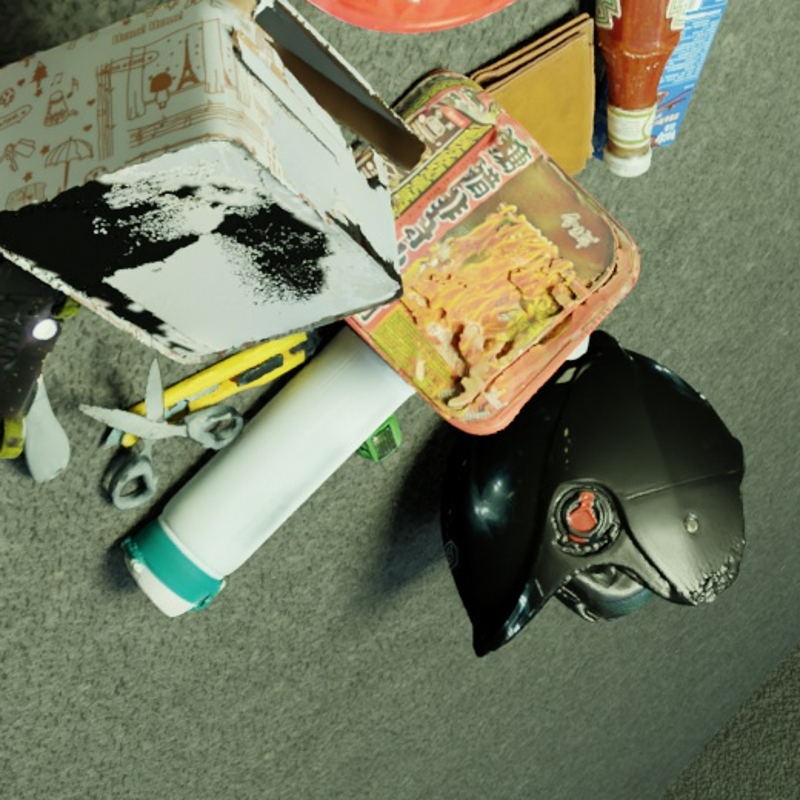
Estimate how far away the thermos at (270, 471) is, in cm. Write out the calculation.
Edge pixels: (142, 592), (379, 356)
Actual span across the view ~ 22.6 cm
Apparent span = sqrt((379 - 142)**2 + (592 - 356)**2) = 334 px
Focal length ~ 1410 px
Distance from the camera = focal length * actual span / apparent span = 1410 * 22.6 / 334 = 95.4 cm
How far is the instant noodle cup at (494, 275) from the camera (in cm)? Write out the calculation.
Edge pixels: (397, 101), (615, 307)
Actual span across the view ~ 18.9 cm
Apparent span = sqrt((615 - 397)**2 + (307 - 101)**2) = 300 px
Distance from the camera = focal length * actual span / apparent span = 1410 * 18.9 / 300 = 88.8 cm
